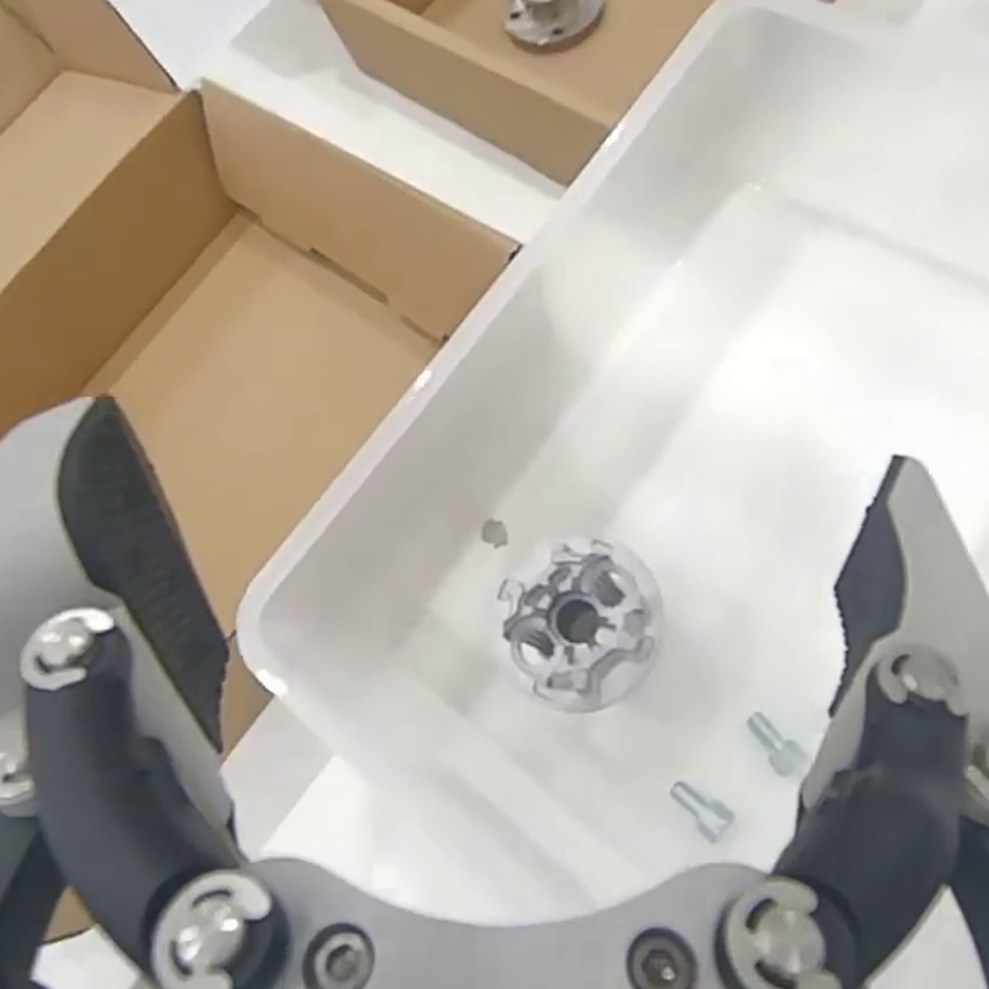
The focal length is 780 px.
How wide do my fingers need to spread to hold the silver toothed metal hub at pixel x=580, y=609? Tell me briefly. Roughly 5.9 cm.
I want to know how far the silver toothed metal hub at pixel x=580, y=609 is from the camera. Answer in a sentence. It's about 27.3 cm away.
